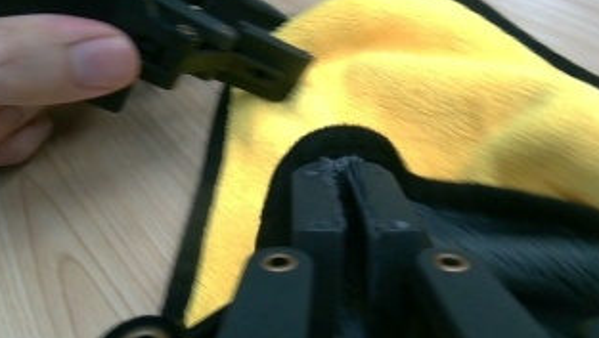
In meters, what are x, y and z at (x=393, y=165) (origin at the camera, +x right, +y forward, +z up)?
(0.035, 0.154, 0.001)

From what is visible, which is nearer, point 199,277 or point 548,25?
point 199,277

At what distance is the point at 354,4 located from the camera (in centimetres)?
19.2

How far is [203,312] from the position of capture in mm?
121

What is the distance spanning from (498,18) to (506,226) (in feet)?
0.411

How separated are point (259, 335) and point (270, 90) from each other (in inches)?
5.30

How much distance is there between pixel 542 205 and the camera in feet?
0.422

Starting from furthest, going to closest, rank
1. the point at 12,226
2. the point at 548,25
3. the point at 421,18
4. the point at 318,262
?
the point at 548,25, the point at 421,18, the point at 12,226, the point at 318,262

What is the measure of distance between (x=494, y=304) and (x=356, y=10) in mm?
161

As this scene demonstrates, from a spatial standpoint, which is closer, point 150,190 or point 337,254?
point 337,254

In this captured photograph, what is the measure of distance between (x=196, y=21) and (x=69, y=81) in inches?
1.69

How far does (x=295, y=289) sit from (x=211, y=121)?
13.7 cm

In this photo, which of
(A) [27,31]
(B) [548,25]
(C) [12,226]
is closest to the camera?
(A) [27,31]

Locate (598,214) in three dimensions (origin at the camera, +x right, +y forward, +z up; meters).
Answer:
(0.087, 0.119, -0.013)

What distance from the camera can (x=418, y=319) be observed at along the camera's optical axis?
2.83 inches

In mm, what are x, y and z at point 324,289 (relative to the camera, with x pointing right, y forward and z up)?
(5, 79, -23)

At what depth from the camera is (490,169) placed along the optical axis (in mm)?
144

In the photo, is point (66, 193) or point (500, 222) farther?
point (66, 193)

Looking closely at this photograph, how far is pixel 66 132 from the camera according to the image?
7.62 inches

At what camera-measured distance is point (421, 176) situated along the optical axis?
155mm

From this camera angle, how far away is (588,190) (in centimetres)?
12.2

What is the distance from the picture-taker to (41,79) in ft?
0.394
